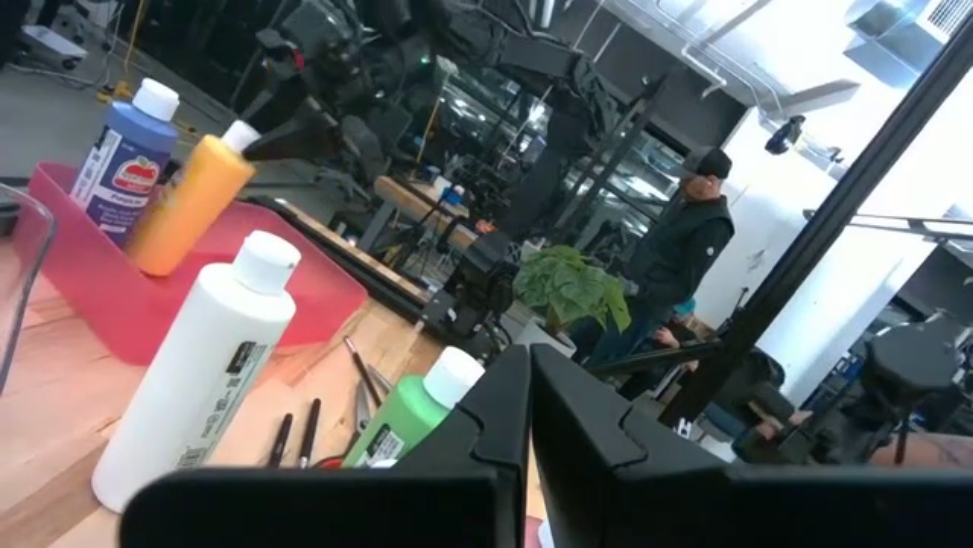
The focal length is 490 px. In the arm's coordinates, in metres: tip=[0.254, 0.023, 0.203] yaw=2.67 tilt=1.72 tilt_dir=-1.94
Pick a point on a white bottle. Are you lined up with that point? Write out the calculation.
White bottle: pixel (237, 309)
Spot straight below the gripper: below the picture
Offset right in the picture ~ -0.100 m
Offset up in the picture ~ 0.122 m
Picture right, in the arm's axes = (cos(yaw), sin(yaw)) = (cos(2.67), sin(2.67)) = (-0.891, 0.454)
Picture up, in the arm's axes = (-sin(yaw), cos(yaw)) = (-0.454, -0.891)
Move = offset right * picture right + offset up * picture up = -0.100 * (-0.891, 0.454) + 0.122 * (-0.454, -0.891) = (0.034, -0.154) m
Goal = tip + move = (0.254, 0.023) + (0.034, -0.154) = (0.288, -0.131) m
Length of the move = sqrt(0.034**2 + (-0.154)**2) = 0.158 m
Lined up (within 0.02 m)? 0.158 >= 0.02, so no
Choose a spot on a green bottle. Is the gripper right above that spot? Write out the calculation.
Green bottle: pixel (423, 396)
Spot straight below the gripper: below the picture
Offset right in the picture ~ -0.002 m
Offset up in the picture ~ 0.135 m
Picture right, in the arm's axes = (cos(yaw), sin(yaw)) = (cos(2.67), sin(2.67)) = (-0.891, 0.454)
Picture up, in the arm's axes = (-sin(yaw), cos(yaw)) = (-0.454, -0.891)
Move = offset right * picture right + offset up * picture up = -0.002 * (-0.891, 0.454) + 0.135 * (-0.454, -0.891) = (-0.060, -0.121) m
Goal = tip + move = (0.254, 0.023) + (-0.060, -0.121) = (0.194, -0.098) m
Length of the move = sqrt((-0.060)**2 + (-0.121)**2) = 0.135 m
Lined up (within 0.02 m)? 0.135 >= 0.02, so no
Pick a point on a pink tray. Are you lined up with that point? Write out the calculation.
Pink tray: pixel (126, 303)
Spot straight below the gripper: below the picture
Offset right in the picture ~ -0.198 m
Offset up in the picture ~ 0.221 m
Picture right, in the arm's axes = (cos(yaw), sin(yaw)) = (cos(2.67), sin(2.67)) = (-0.891, 0.454)
Picture up, in the arm's axes = (-sin(yaw), cos(yaw)) = (-0.454, -0.891)
Move = offset right * picture right + offset up * picture up = -0.198 * (-0.891, 0.454) + 0.221 * (-0.454, -0.891) = (0.076, -0.287) m
Goal = tip + move = (0.254, 0.023) + (0.076, -0.287) = (0.330, -0.264) m
Length of the move = sqrt(0.076**2 + (-0.287)**2) = 0.297 m
Lined up (within 0.02 m)? 0.297 >= 0.02, so no
